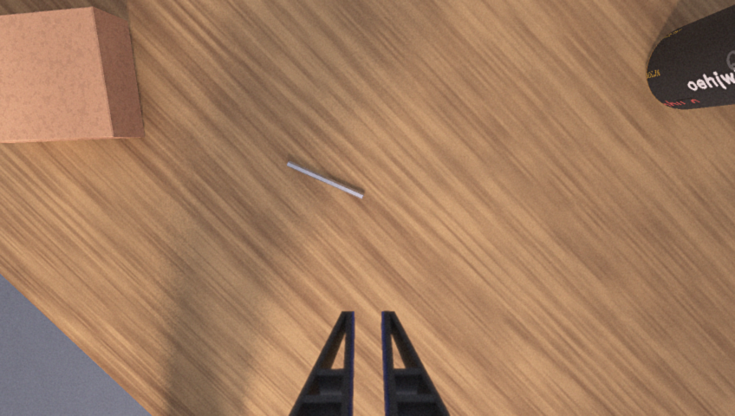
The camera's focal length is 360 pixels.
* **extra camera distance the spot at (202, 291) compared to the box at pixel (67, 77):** 5.6 cm
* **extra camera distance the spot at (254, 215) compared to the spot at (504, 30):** 4.8 cm
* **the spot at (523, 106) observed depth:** 25.2 cm
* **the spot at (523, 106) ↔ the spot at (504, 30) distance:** 5.3 cm
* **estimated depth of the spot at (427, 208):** 27.4 cm
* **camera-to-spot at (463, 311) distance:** 28.6 cm
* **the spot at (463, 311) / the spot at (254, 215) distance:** 18.7 cm
